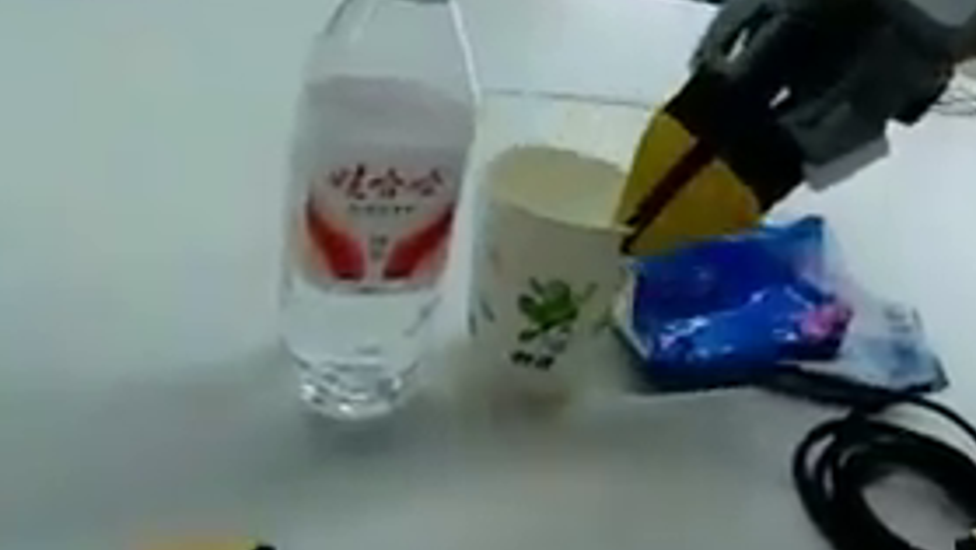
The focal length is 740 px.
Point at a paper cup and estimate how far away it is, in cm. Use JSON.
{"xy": [547, 250], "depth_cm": 25.6}
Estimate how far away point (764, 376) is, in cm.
35.2
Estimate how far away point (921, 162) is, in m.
0.829
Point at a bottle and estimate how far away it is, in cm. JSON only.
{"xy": [386, 117], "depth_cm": 20.1}
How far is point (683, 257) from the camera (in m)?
0.347
